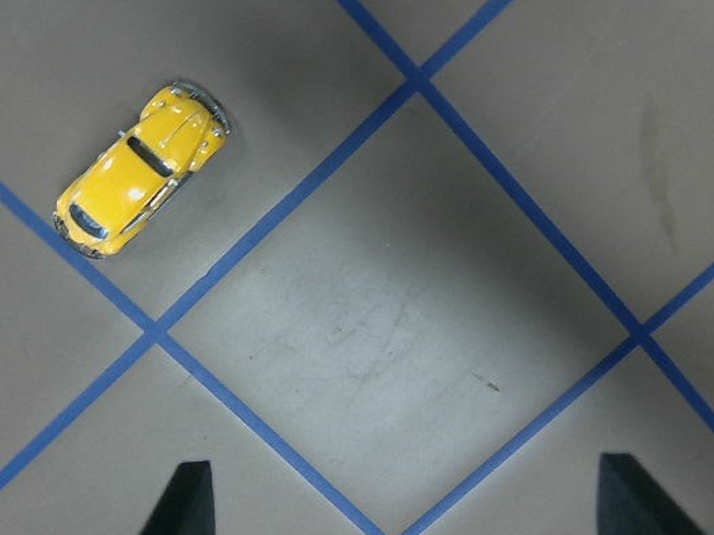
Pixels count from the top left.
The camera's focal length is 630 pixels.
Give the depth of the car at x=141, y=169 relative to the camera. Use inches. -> 14.2
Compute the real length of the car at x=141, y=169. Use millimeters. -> 122
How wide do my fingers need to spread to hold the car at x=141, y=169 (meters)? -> 0.045
